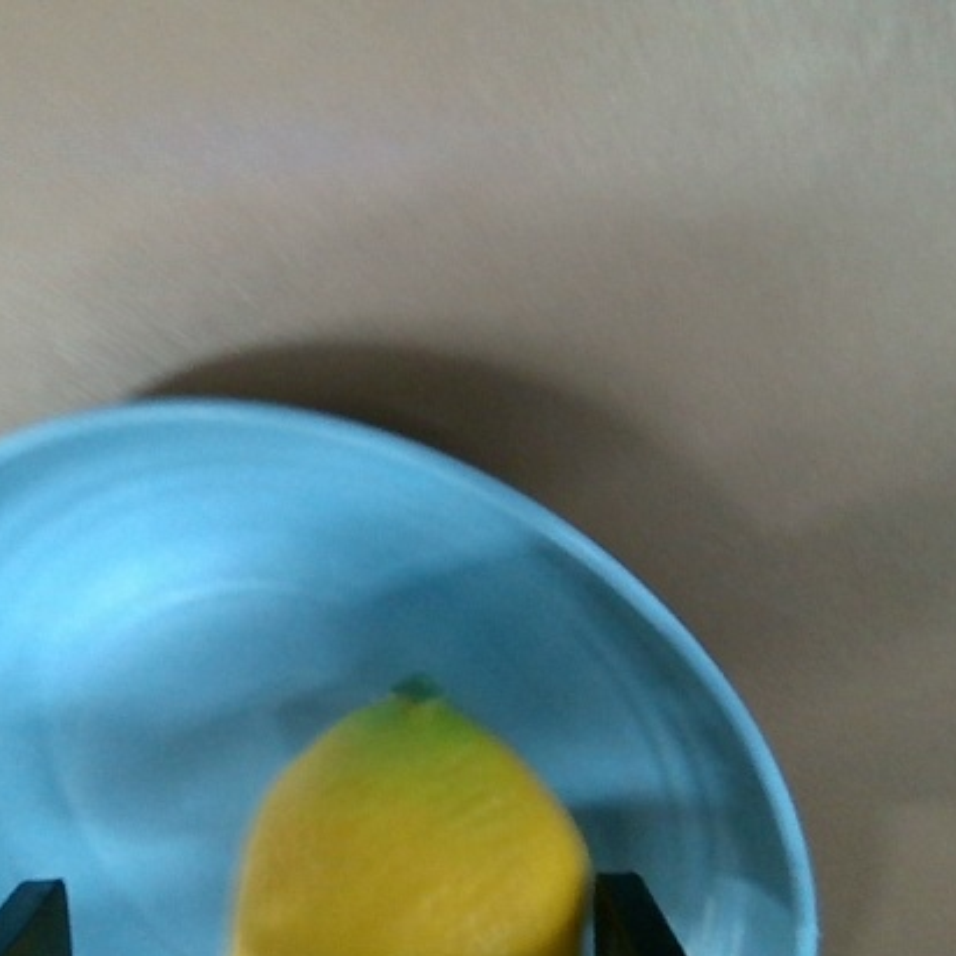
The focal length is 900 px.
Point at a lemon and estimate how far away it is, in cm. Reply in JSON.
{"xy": [417, 873], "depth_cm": 13.9}
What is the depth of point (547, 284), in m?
0.145
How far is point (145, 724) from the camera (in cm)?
19.0
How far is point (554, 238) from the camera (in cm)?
14.2
